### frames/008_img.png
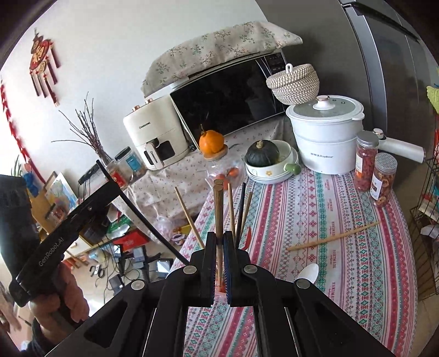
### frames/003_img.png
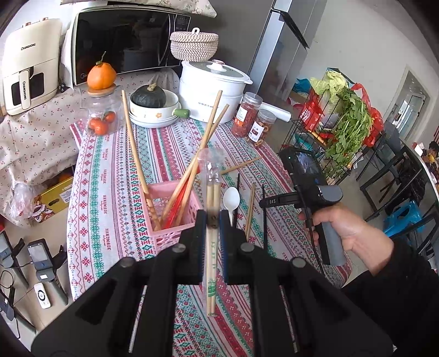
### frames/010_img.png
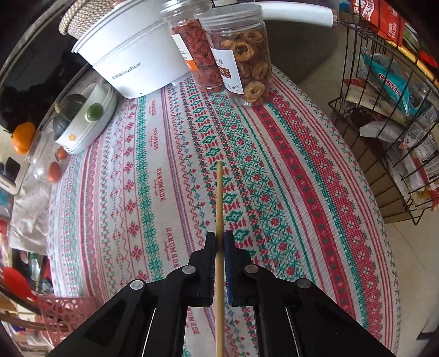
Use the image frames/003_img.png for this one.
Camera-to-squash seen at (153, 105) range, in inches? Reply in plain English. The camera is 16.6 inches from the squash seen at (153, 105).
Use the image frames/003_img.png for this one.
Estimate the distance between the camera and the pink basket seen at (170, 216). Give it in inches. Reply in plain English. Roughly 9.6 inches from the viewpoint.
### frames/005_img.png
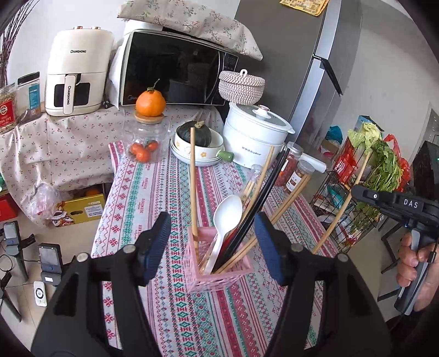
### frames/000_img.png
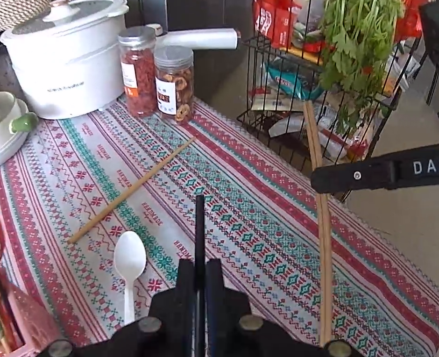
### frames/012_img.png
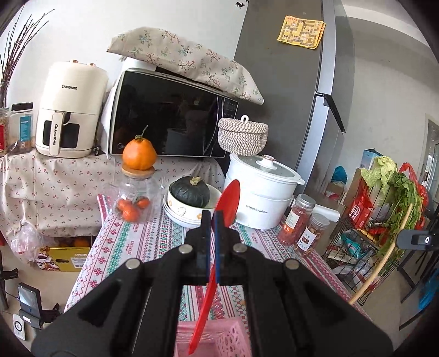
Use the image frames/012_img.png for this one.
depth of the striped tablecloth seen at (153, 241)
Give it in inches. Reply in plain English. Maybe 13.2 inches.
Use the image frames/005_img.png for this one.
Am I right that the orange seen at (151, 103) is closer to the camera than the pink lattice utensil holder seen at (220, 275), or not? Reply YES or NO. NO
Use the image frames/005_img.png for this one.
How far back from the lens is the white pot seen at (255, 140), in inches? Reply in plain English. The white pot seen at (255, 140) sits about 19.6 inches away.
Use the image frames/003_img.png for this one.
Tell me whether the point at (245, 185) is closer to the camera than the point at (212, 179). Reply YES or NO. NO
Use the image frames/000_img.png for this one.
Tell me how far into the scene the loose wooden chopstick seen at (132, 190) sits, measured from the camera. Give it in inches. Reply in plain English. About 14.3 inches.
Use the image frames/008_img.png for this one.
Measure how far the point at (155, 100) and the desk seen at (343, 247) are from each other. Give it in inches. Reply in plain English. It comes to 30.4 inches.
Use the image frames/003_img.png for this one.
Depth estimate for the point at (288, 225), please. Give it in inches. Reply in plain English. 13.9 inches, roughly.
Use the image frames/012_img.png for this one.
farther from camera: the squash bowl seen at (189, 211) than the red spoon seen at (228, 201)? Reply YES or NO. YES
